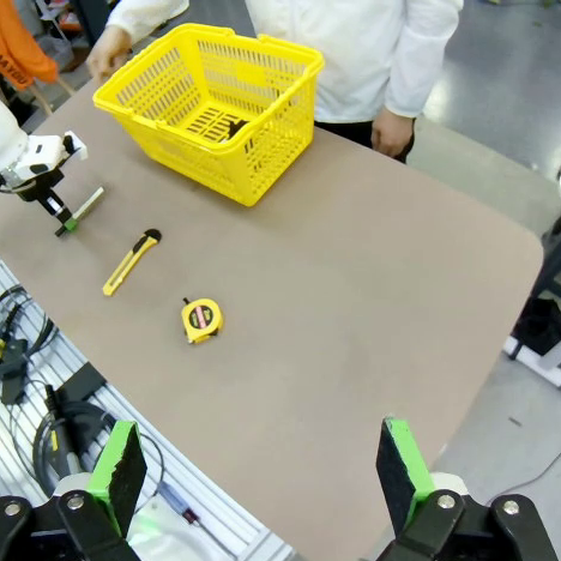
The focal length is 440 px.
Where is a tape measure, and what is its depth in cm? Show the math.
Location: (201, 314)
Edges: (201, 299), (201, 342)
Apparent size = 342 − 299 = 43 px
Physical size ≈ 6.5 cm
Distance from the camera = focal length × physical size ÷ apparent size = 440 × 6.5 ÷ 43 = 66.5 cm
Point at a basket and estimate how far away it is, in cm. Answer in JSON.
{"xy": [215, 102], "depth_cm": 86.8}
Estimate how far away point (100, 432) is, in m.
0.767
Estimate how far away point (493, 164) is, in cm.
177.7
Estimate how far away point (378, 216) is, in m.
0.680
